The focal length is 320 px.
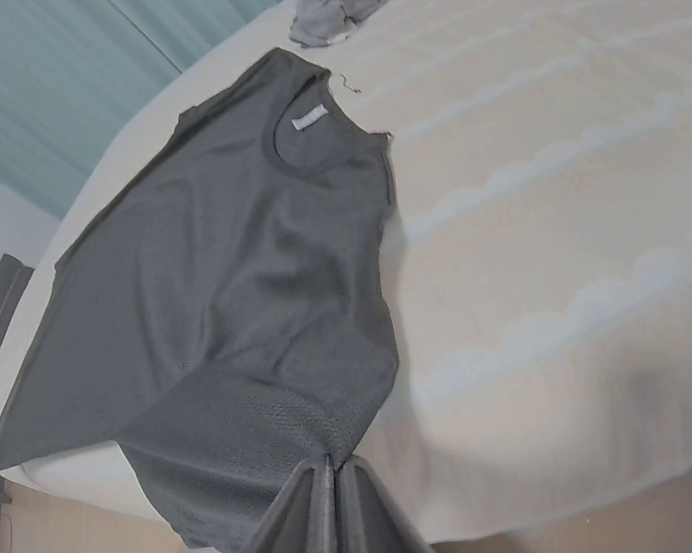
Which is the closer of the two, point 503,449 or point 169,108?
point 503,449

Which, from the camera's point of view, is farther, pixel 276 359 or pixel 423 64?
pixel 423 64

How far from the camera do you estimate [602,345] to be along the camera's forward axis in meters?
0.10

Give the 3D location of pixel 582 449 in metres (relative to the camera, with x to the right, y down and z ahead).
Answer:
(0.084, 0.059, 0.089)

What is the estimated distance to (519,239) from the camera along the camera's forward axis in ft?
0.43

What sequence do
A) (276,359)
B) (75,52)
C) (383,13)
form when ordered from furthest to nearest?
(75,52) > (383,13) > (276,359)

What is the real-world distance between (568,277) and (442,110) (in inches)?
5.67

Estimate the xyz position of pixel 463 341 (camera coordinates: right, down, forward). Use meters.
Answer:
(0.046, 0.025, 0.121)

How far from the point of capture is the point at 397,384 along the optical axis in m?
0.12

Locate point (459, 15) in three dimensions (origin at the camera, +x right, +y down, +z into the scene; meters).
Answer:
(0.118, -0.265, 0.267)

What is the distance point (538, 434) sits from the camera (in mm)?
95

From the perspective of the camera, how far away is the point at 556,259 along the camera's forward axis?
0.12 meters

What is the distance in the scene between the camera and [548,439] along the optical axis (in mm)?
93

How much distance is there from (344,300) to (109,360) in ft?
0.79

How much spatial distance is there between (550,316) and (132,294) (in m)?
0.32

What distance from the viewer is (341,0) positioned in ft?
1.14

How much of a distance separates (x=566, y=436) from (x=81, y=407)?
355mm

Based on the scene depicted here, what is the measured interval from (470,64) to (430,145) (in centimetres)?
9.6

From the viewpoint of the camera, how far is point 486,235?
140 millimetres

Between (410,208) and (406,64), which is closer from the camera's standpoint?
(410,208)

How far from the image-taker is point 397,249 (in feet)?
0.52

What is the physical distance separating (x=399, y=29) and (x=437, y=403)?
14.78 inches

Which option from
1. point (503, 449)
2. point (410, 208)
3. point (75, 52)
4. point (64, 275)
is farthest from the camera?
point (75, 52)
